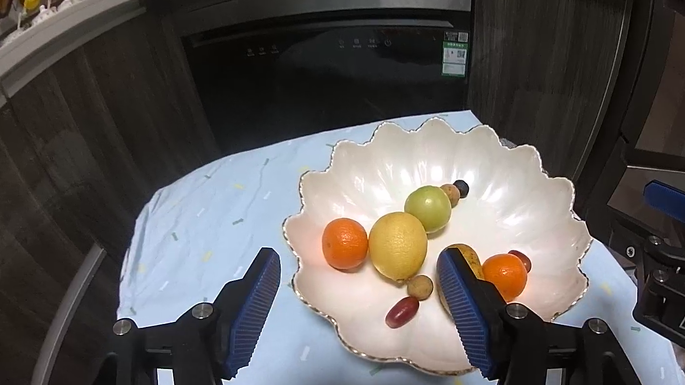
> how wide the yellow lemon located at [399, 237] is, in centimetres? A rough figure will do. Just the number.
5
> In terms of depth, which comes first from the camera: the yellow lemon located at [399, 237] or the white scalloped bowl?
yellow lemon
